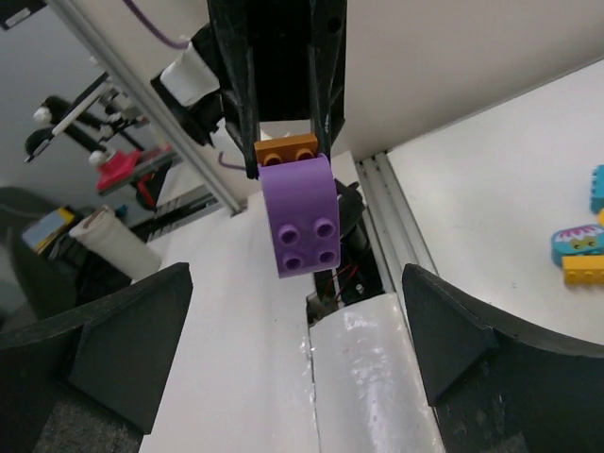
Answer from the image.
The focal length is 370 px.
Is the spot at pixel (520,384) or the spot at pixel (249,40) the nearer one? The spot at pixel (520,384)
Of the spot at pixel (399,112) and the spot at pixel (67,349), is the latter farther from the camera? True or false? False
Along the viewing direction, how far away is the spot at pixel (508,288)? 48.8 cm
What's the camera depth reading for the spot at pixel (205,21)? 61.7 cm
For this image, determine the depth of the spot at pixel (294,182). 16.0 cm
